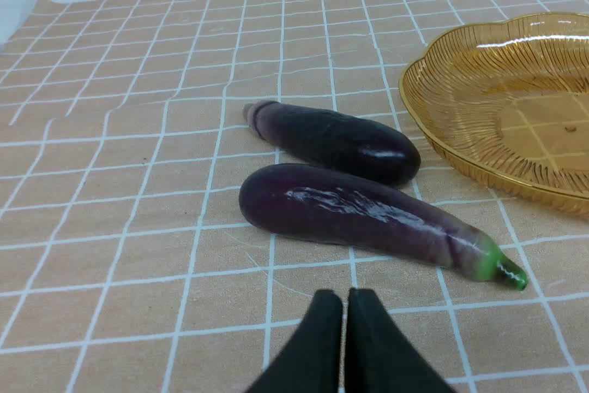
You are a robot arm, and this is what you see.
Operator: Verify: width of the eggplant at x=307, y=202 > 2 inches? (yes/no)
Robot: No
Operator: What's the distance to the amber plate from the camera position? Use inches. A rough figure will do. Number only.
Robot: 16
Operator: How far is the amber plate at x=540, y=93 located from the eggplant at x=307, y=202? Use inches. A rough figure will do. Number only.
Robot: 10
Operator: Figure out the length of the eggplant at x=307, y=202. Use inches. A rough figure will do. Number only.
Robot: 6
